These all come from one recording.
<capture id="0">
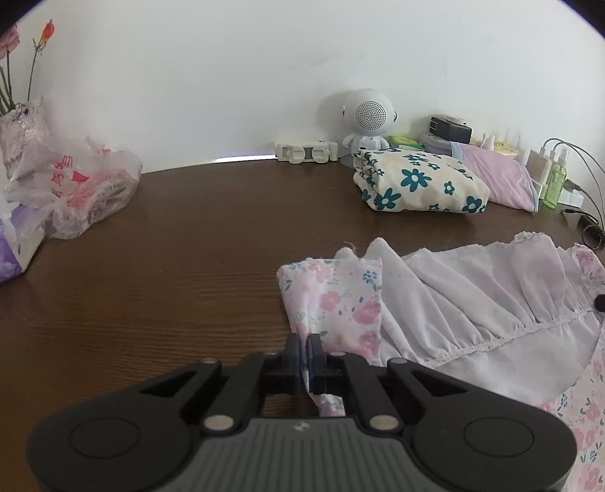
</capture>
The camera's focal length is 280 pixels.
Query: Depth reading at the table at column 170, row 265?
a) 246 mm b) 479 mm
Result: a) 246 mm
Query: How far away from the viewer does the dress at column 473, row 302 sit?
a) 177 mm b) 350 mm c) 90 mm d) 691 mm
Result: a) 177 mm
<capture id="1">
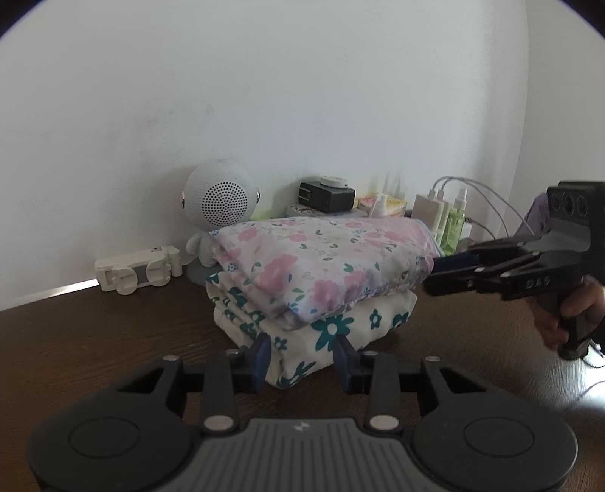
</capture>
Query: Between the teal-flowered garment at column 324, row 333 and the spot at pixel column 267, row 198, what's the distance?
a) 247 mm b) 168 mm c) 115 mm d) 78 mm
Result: a) 247 mm
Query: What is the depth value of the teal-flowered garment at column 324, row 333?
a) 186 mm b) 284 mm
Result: a) 186 mm
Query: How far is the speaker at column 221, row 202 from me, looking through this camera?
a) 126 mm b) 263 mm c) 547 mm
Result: b) 263 mm
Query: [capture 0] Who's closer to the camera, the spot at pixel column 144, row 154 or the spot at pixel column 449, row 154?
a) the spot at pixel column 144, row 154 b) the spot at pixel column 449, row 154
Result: b) the spot at pixel column 449, row 154
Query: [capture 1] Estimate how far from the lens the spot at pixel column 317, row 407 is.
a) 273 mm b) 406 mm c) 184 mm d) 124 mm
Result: c) 184 mm
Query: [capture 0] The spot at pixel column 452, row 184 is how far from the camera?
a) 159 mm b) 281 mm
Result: b) 281 mm
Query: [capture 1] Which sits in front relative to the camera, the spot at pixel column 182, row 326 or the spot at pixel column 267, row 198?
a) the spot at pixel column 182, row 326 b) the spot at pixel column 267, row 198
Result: a) the spot at pixel column 182, row 326
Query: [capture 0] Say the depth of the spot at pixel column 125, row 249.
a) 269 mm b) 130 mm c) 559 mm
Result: a) 269 mm
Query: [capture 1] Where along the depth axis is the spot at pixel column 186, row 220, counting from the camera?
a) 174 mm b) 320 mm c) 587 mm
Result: b) 320 mm
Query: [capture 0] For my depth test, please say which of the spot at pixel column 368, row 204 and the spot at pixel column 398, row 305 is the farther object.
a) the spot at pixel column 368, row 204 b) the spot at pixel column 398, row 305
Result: a) the spot at pixel column 368, row 204
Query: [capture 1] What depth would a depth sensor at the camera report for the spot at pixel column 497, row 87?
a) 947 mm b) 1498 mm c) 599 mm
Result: c) 599 mm
